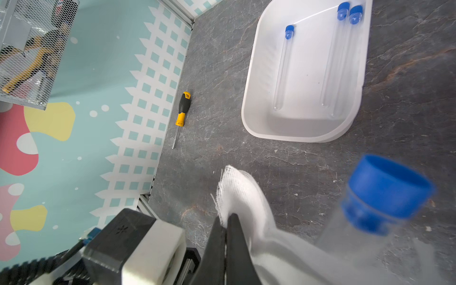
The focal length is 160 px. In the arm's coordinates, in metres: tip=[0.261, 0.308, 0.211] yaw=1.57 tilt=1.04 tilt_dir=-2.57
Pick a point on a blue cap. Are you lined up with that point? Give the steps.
Blue cap: pixel (357, 10)
Going straight down, the gripper lands at: (318, 212)
Gap right in the image ≈ 0.106 m
Gap up in the image ≈ 0.269 m
Image right, in the arm's axes = (cos(yaw), sin(yaw)) = (cos(1.57), sin(1.57)) = (0.001, 1.000)
Image up, in the arm's axes = (-sin(yaw), cos(yaw)) = (-1.000, 0.001)
Move = gap right · image right + gap up · image up = 0.106 · (0.001, 1.000) + 0.269 · (-1.000, 0.001) = (-0.269, 0.106) m
Goal = tip + move = (0.261, 0.308) + (-0.269, 0.106) = (-0.008, 0.414) m
Length of the move = √((-0.269)² + 0.106²) = 0.289 m
Lined up (within 0.02 m)? 0.289 ≥ 0.02, so no
